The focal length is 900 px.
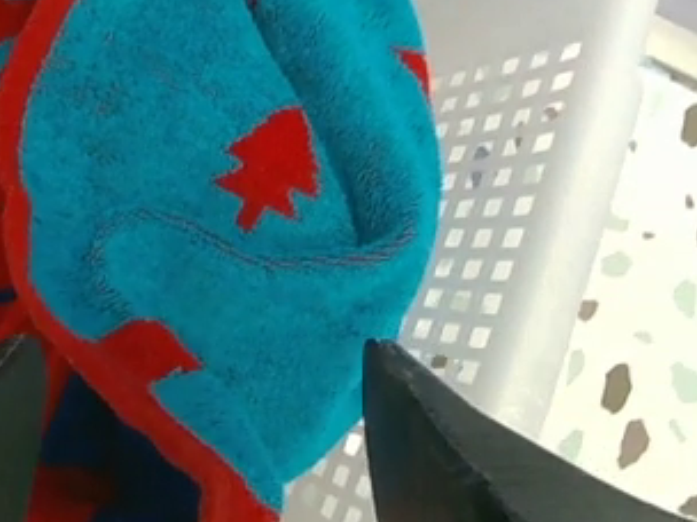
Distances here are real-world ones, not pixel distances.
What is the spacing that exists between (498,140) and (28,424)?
193 mm

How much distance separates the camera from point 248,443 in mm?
228

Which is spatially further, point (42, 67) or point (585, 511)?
point (42, 67)

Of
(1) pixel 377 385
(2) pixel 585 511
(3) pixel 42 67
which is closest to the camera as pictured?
(2) pixel 585 511

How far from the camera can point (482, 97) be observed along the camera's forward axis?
30.4 cm

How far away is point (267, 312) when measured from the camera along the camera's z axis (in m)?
0.231

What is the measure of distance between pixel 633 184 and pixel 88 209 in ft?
0.818

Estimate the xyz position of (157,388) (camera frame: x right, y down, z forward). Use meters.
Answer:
(-0.048, 0.031, 0.220)

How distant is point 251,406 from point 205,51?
94 mm

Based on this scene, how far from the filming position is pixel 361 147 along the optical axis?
9.40 inches

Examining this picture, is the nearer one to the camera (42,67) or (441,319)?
(42,67)

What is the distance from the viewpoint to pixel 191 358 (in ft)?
0.743

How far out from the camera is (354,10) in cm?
26.5

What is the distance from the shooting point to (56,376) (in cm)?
22.8

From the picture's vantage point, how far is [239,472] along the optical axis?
0.732 feet

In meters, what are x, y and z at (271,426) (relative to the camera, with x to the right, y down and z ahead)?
(-0.021, 0.044, 0.241)

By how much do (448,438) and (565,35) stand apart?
206 millimetres

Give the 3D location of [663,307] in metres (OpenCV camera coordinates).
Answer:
(0.129, 0.019, 0.387)

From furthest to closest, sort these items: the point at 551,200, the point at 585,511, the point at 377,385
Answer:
the point at 551,200, the point at 377,385, the point at 585,511

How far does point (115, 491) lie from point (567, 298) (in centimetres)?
13.2

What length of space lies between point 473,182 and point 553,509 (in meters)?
0.218

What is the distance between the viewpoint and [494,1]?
0.998 ft
